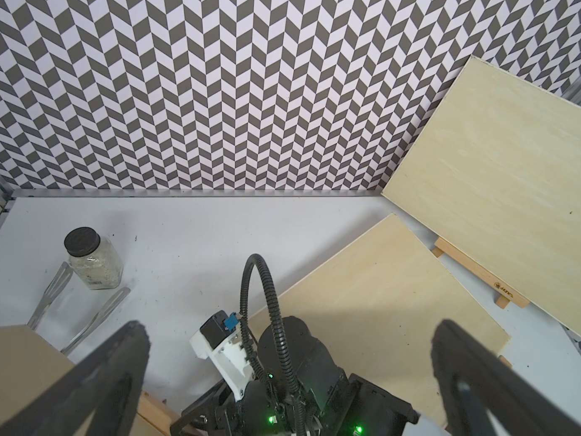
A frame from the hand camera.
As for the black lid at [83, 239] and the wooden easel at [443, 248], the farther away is the wooden easel.
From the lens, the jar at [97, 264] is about 45.1 cm away.
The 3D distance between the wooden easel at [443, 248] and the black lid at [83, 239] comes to 69.2 cm.
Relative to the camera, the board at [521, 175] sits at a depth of 50.6 cm.
